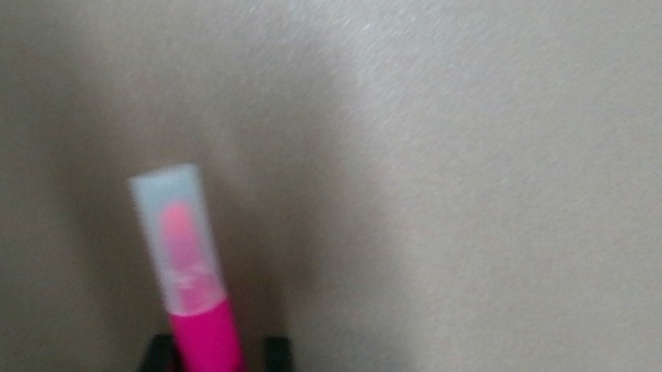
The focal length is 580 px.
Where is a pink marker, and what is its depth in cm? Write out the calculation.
Location: (168, 197)
Endpoints: (178, 344), (235, 330)
Size in the image = sqrt((235 - 178)^2 + (344 - 330)^2) = 59 px
Physical size ≈ 1.4 cm
Distance from the camera = focal length * physical size / size in the image = 580 * 1.4 / 59 = 13.8 cm
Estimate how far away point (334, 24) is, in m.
0.141
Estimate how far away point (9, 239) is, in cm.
15.1
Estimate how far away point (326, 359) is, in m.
0.152
